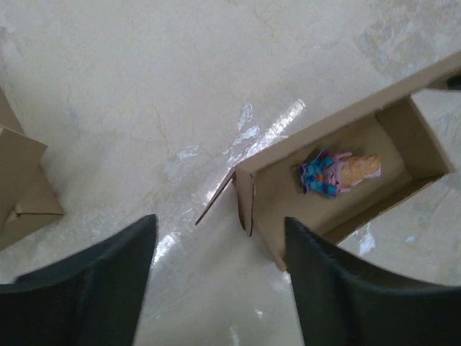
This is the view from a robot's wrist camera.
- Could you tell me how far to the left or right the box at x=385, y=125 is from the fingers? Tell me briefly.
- Roughly 17.3 centimeters right for the box at x=385, y=125.
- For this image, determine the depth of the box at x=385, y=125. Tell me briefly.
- 30.4 centimeters.
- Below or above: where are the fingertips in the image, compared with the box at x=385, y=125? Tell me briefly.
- In the image, the fingertips are below the box at x=385, y=125.
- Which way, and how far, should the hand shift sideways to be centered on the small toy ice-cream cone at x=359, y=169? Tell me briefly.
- 12.6 centimeters right, approximately.
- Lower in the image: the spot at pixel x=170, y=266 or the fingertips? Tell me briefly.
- In the image, the spot at pixel x=170, y=266 appears lower than the fingertips.
